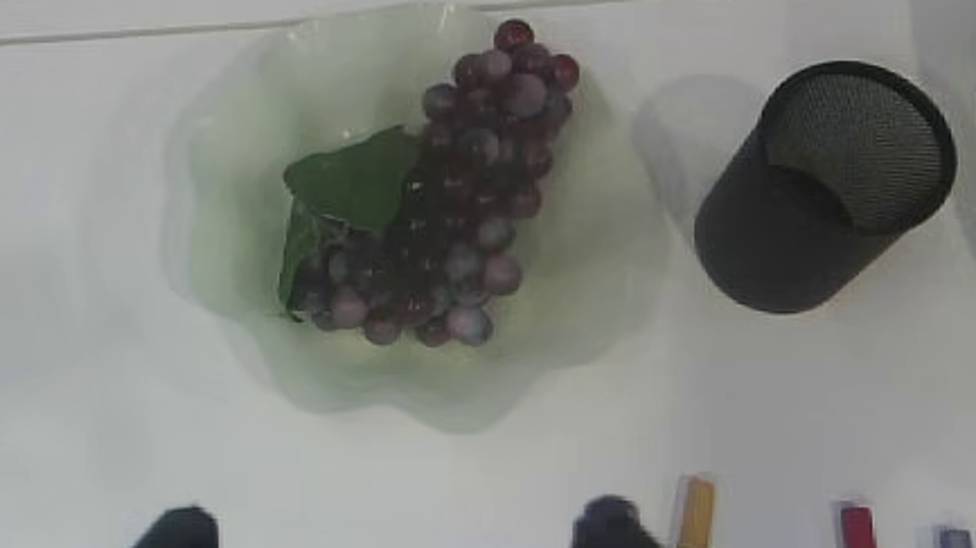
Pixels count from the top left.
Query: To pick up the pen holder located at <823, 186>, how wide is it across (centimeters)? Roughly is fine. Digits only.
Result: 8
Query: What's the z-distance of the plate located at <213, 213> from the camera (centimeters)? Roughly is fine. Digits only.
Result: 52
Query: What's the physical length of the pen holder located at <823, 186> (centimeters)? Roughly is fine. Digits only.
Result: 12
